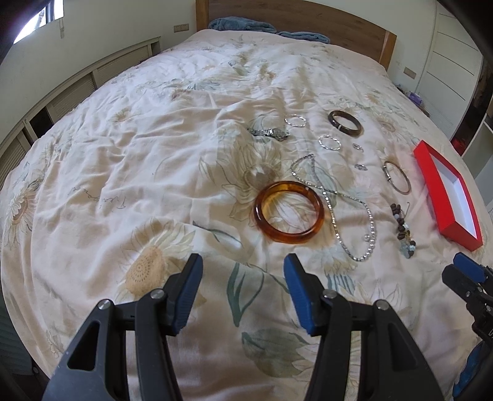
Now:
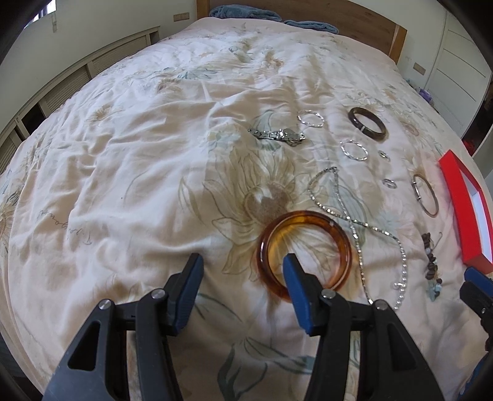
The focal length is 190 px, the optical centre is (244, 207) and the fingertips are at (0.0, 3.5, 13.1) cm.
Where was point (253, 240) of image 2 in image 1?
[251, 201]
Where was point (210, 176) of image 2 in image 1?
[220, 156]
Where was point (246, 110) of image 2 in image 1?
[244, 114]
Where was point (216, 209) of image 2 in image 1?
[224, 177]
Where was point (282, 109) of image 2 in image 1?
[272, 114]
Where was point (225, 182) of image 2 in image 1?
[231, 161]
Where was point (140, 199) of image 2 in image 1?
[168, 173]
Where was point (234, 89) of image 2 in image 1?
[235, 98]
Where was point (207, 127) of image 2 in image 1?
[215, 127]
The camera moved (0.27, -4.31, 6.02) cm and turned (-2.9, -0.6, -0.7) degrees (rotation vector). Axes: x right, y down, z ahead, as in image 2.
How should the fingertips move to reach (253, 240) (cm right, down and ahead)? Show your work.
In image 1: (251, 201)
Lens distortion: small
Without the rotation = (251, 201) rotated by (2.9, 0.6, 0.7) degrees = (253, 191)
Parallax in y = 191 − 240 = -49 px
Pixels from centre = 191 − 207 = -16 px
Depth = (focal length × move down − pixels from centre × move ahead) ÷ parallax = (190 × (-4.31) − (-16) × 6.02) ÷ (-49) = (-818.9 − (-96.32)) ÷ (-49) = -722.58 ÷ (-49) = 14.7 cm
Right of the camera = (x − centre x) × depth ÷ focal length = (253 − 244) × 14.7 ÷ 190 = 0.7 cm
Down from the camera = (y − centre y) × depth ÷ focal length = (240 − 207) × 14.7 ÷ 190 = 2.6 cm
From the fingertips = (right, down, depth) − fingertips = (0.7, 2.6, 14.7) − (0.0, 3.5, 13.1) = (0.7, -0.9, 1.6) cm
Is that point where the fingertips would close? no
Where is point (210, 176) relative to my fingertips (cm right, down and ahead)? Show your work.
In image 1: (220, 156)
Lens distortion: small
Without the rotation = (220, 156) rotated by (2.9, 0.6, 0.7) degrees = (222, 145)
Parallax in y = 145 − 176 = -31 px
Pixels from centre = 145 − 207 = -62 px
Depth = (focal length × move down − pixels from centre × move ahead) ÷ parallax = (190 × (-4.31) − (-62) × 6.02) ÷ (-31) = (-818.9 − (-373.24)) ÷ (-31) = -445.66 ÷ (-31) = 14.4 cm
Right of the camera = (x − centre x) × depth ÷ focal length = (210 − 244) × 14.4 ÷ 190 = -2.6 cm
Down from the camera = (y − centre y) × depth ÷ focal length = (176 − 207) × 14.4 ÷ 190 = -2.3 cm
From the fingertips = (right, down, depth) − fingertips = (-2.6, -2.3, 14.4) − (0.0, 3.5, 13.1) = (-2.6, -5.8, 1.3) cm
Is that point where the fingertips would close? no
